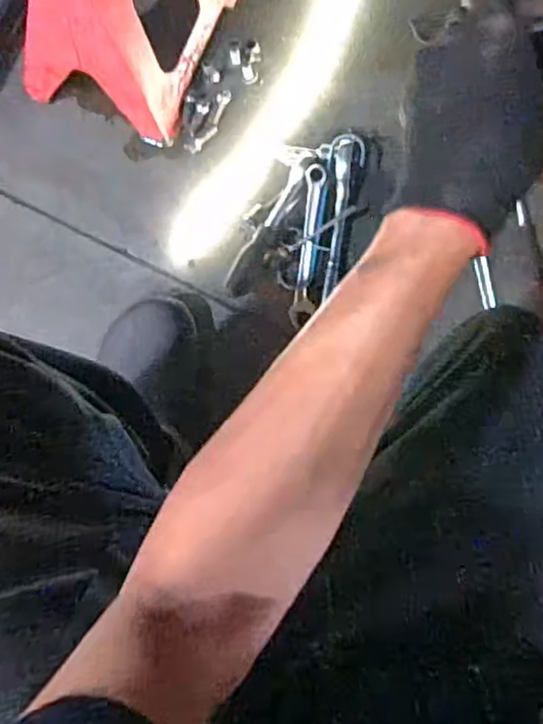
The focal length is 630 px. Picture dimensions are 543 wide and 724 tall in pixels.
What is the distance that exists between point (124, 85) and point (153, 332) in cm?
29.7

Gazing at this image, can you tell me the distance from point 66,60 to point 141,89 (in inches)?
3.61

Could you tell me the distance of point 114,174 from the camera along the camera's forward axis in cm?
79.3

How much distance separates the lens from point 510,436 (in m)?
0.531

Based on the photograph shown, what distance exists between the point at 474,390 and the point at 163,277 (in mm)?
412

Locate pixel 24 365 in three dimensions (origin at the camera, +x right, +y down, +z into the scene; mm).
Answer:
(-142, -3, 383)

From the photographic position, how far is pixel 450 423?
52.3cm

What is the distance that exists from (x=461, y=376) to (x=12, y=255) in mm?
578

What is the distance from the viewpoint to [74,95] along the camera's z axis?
779 mm

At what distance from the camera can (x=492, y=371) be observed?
0.546 metres

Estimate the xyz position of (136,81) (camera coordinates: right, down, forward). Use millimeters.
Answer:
(-164, -337, 706)

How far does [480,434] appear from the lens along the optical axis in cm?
52.7

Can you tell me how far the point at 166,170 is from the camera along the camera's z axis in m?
0.776

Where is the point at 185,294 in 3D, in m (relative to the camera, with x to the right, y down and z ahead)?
(-0.106, -0.090, 0.789)

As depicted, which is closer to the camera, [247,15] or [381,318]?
[381,318]

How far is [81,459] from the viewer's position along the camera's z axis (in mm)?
408

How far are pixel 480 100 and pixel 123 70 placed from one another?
527 millimetres

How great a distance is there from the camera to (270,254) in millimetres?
751

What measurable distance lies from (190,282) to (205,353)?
0.091 m
